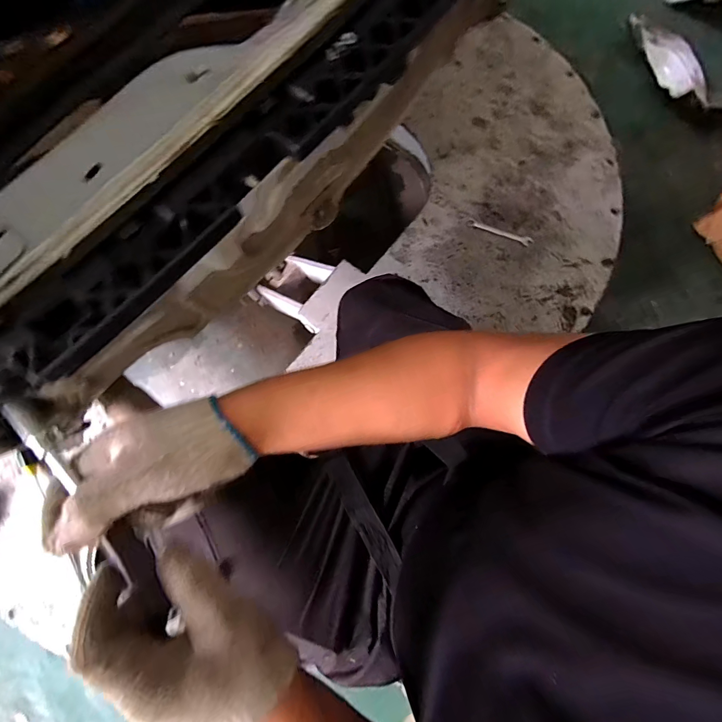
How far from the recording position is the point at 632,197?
58.51 inches

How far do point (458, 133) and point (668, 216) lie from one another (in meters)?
1.03

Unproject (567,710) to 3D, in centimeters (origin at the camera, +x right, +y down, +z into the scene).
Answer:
(10.0, 17.0, 17.9)

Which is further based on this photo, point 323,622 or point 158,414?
point 323,622

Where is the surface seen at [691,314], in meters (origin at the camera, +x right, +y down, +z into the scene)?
(1.223, -0.173, 1.364)

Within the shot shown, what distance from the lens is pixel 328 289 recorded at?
2.977 feet

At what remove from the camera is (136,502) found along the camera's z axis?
0.24m

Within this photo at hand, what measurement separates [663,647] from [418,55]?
711 millimetres

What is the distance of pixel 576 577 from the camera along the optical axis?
0.637ft

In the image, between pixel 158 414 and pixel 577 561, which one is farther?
pixel 158 414

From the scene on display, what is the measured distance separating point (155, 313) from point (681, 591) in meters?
0.54

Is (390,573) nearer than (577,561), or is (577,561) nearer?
(577,561)

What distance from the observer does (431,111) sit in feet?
3.29

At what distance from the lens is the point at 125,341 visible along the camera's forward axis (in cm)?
47.0

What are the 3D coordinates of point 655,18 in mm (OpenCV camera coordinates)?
(1273, -1483, 1596)

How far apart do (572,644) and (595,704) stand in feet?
0.07

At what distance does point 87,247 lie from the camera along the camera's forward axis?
0.809ft

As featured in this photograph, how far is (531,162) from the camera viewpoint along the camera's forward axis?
996mm

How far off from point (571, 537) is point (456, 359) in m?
0.17

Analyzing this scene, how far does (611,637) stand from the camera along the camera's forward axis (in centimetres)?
17.1

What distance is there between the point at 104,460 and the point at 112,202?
0.585ft

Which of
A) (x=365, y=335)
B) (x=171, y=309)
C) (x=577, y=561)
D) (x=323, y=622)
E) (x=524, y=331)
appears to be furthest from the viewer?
(x=524, y=331)

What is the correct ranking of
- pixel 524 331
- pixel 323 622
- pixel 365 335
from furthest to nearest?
1. pixel 524 331
2. pixel 365 335
3. pixel 323 622
